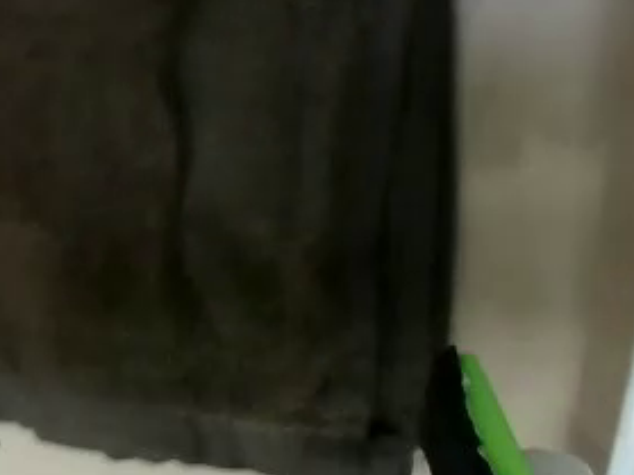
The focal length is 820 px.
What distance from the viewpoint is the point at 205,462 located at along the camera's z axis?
201 mm

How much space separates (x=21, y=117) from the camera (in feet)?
0.553

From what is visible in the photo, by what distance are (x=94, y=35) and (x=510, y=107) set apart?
85mm

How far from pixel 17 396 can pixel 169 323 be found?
1.96 inches

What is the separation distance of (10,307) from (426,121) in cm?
10.4

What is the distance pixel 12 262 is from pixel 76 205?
2.3 cm

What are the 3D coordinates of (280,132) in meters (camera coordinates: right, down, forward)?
(-0.007, -0.020, 0.162)

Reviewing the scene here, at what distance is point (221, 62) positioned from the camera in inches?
6.21

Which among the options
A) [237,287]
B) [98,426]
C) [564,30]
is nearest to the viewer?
[564,30]

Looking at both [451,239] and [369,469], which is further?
[369,469]

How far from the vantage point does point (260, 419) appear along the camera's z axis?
188mm

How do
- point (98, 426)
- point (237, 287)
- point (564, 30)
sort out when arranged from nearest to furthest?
point (564, 30) → point (237, 287) → point (98, 426)

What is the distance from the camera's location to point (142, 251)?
0.575ft

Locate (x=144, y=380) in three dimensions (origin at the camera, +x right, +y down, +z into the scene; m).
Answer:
(-0.039, 0.034, 0.188)

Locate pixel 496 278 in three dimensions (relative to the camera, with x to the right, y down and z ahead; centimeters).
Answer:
(3.8, 0.9, 17.5)

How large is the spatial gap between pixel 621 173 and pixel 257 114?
7.5 centimetres

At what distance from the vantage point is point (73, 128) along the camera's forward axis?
0.168m

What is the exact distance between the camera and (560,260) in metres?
0.172

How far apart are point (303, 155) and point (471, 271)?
0.044m

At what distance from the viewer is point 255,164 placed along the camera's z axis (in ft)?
0.540

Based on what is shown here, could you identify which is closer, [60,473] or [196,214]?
[196,214]

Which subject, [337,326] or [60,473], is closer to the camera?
[337,326]

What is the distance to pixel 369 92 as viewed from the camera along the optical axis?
0.156 m
